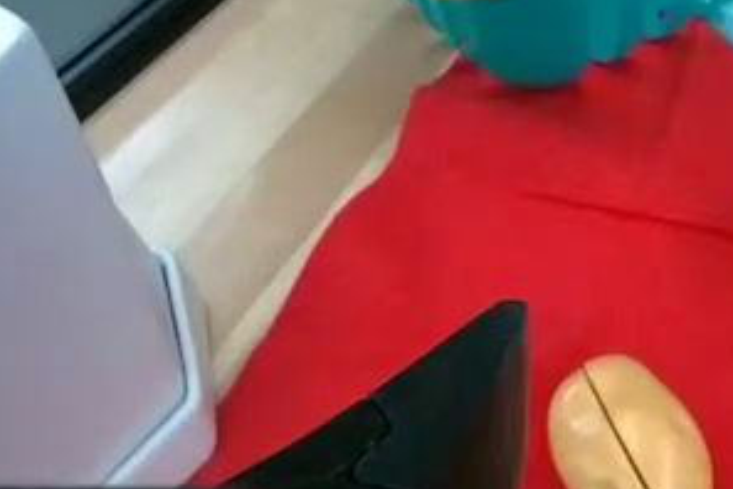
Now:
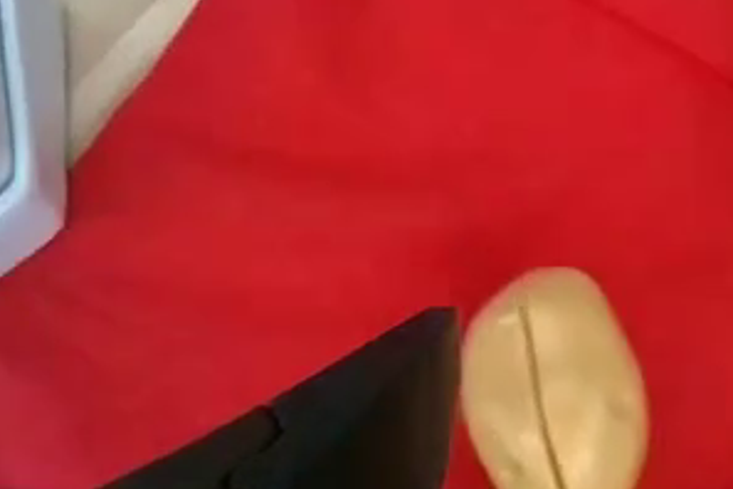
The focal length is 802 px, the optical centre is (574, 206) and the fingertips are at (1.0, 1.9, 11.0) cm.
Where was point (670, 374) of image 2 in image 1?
[717, 421]
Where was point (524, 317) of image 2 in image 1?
[588, 374]
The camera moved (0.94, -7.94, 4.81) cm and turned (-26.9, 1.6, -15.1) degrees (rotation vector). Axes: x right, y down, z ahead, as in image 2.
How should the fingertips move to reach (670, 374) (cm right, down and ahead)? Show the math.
Same point in image 1: (717, 421)
Lens distortion: small
With the camera's turn undone = (717, 421) rotated by (26.9, -1.6, 15.1) degrees = (681, 68)
Shift in y = 68 − 374 = -306 px
Pixels from centre = 68 − 206 = -138 px
Depth = (focal length × move down − pixels from centre × move ahead) ÷ shift = (802 × (-7.94) − (-138) × 4.81) ÷ (-306) = (-6367.88 − (-663.78)) ÷ (-306) = -5704.1 ÷ (-306) = 18.6 cm
Right of the camera = (x − centre x) × depth ÷ focal length = (670 − 574) × 18.6 ÷ 802 = 2.2 cm
Down from the camera = (y − centre y) × depth ÷ focal length = (374 − 206) × 18.6 ÷ 802 = 3.9 cm
From the fingertips = (right, down, depth) − fingertips = (2.2, 3.9, 18.6) − (1.0, 1.9, 11.0) = (1.2, 2.0, 7.6) cm
Between the fingers? no
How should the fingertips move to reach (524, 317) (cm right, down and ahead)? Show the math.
Same point in image 1: (588, 374)
Lens distortion: small
With the camera's turn undone = (588, 374) rotated by (26.9, -1.6, 15.1) degrees = (571, -11)
Shift in y = -11 − 317 = -328 px
Pixels from centre = -11 − 206 = -217 px
Depth = (focal length × move down − pixels from centre × move ahead) ÷ shift = (802 × (-7.94) − (-217) × 4.81) ÷ (-328) = (-6367.88 − (-1043.77)) ÷ (-328) = -5324.11 ÷ (-328) = 16.2 cm
Right of the camera = (x − centre x) × depth ÷ focal length = (524 − 574) × 16.2 ÷ 802 = -1.0 cm
Down from the camera = (y − centre y) × depth ÷ focal length = (317 − 206) × 16.2 ÷ 802 = 2.2 cm
From the fingertips = (right, down, depth) − fingertips = (-1.0, 2.2, 16.2) − (1.0, 1.9, 11.0) = (-2.0, 0.3, 5.2) cm
Between the fingers? no
